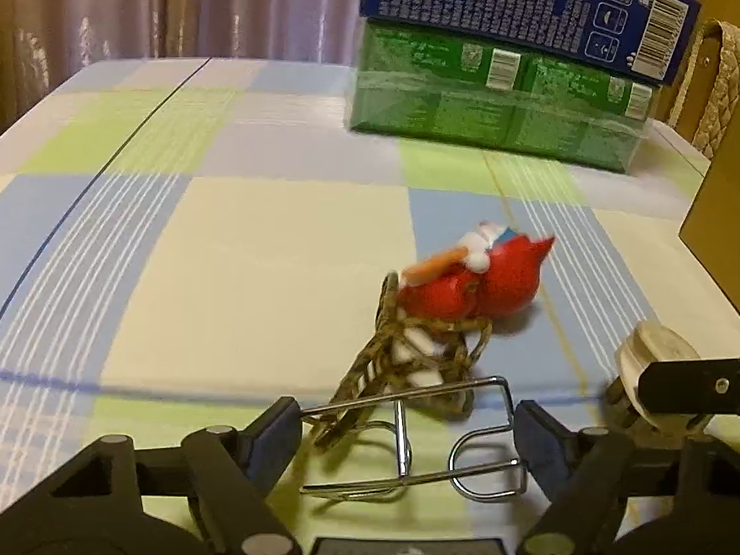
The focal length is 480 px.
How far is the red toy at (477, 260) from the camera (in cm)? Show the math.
True size ≈ 4.7 cm
Opposite edges: (466, 318), (485, 222)
Size in the image = √((485 − 466)² + (318 − 222)²) = 98 px
Depth = focal length × true size / size in the image = 480 × 4.7 / 98 = 23.0 cm
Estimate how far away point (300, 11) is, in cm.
113.7
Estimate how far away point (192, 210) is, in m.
0.27
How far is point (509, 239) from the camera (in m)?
0.22
